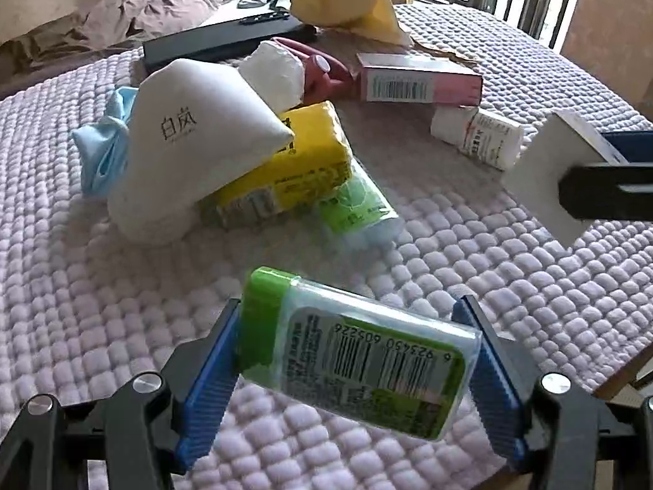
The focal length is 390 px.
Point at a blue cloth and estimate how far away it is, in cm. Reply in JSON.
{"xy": [104, 142], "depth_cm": 17.6}
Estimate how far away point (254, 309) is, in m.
0.098
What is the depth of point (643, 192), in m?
0.091
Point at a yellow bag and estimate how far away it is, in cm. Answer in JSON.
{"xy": [300, 174], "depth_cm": 17.2}
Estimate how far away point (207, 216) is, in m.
0.183
